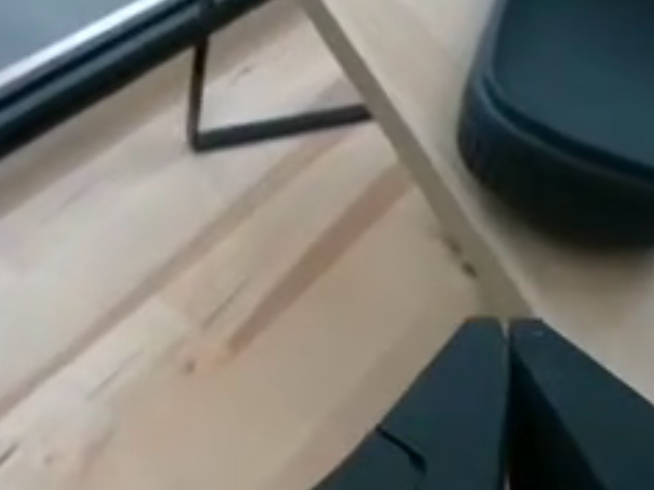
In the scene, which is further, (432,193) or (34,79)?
(34,79)

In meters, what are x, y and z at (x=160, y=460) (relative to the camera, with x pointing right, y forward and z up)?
(-0.059, 0.337, -0.077)

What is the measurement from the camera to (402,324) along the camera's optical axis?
393 millimetres

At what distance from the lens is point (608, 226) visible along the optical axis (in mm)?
224

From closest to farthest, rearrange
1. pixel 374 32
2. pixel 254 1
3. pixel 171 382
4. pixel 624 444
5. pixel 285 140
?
pixel 624 444, pixel 374 32, pixel 171 382, pixel 285 140, pixel 254 1

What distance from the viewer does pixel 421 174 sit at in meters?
0.26

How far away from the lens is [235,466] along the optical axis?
0.34 metres

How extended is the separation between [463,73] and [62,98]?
213mm

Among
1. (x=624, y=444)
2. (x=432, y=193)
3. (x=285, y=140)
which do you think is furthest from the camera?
(x=285, y=140)

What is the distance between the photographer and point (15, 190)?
1.320ft

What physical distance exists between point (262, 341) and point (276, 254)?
0.04 metres

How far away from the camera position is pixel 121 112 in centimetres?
44.3

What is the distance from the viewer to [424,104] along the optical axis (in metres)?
0.27

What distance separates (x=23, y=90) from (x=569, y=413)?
1.252 feet

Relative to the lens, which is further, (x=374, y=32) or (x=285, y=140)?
(x=285, y=140)

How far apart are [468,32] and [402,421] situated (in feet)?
0.80

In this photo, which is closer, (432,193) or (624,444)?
(624,444)

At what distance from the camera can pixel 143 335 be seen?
1.207ft

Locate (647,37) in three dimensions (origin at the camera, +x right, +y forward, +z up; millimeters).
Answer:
(94, 253, 61)

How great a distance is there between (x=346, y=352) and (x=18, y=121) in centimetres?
17.4

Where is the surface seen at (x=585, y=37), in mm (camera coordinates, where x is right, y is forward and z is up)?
(74, 248, 59)

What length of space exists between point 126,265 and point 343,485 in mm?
332

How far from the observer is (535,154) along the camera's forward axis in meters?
0.22
